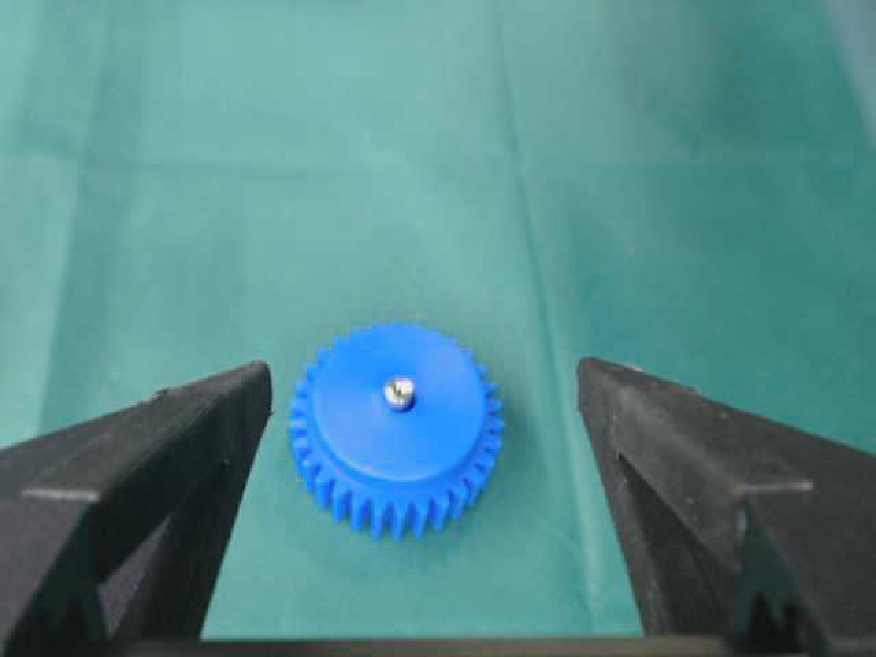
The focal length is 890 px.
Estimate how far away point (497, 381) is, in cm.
42.7
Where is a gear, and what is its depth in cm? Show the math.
Position in the image: (394, 429)
Edges: (396, 323), (396, 537)
Apparent size = 537 - 323 = 214 px
Actual size: about 9.2 cm
Depth = focal length * actual size / apparent size = 890 * 9.2 / 214 = 38.3 cm
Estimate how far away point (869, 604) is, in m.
0.077
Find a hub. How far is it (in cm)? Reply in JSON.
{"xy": [397, 394], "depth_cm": 36.9}
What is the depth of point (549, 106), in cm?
52.6
